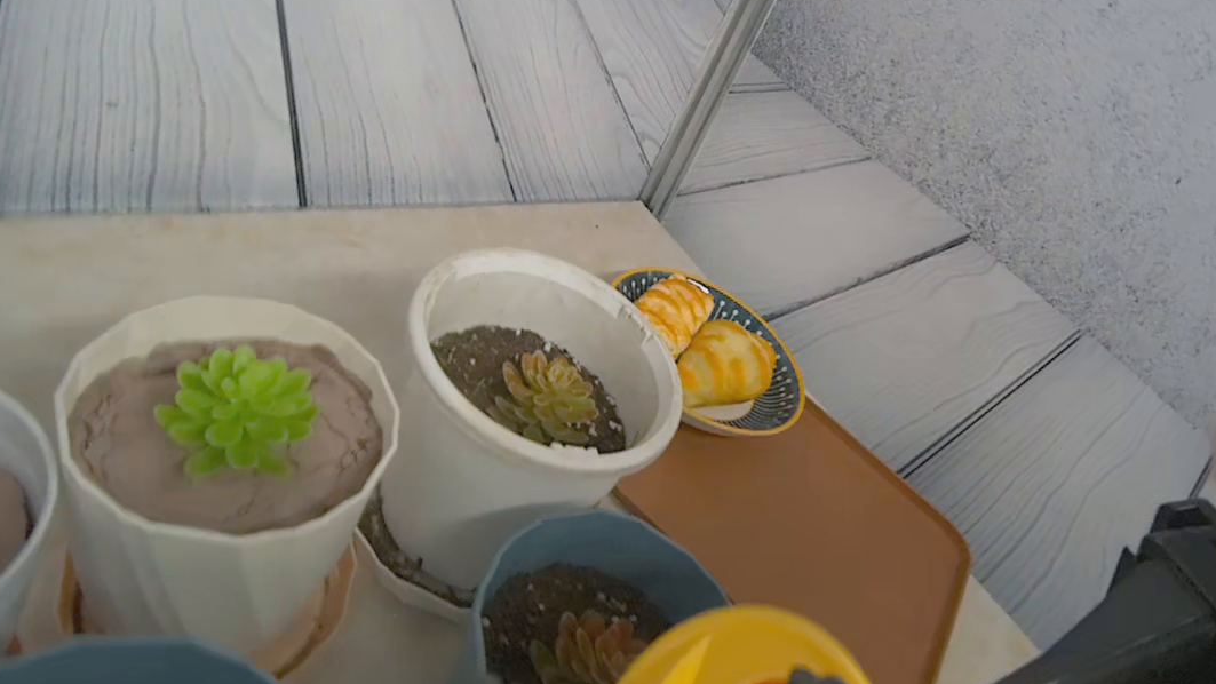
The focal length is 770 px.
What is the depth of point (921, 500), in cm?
73.4
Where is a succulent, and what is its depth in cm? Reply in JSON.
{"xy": [241, 408], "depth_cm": 34.0}
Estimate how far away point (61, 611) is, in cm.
34.8
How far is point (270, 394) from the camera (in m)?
0.351
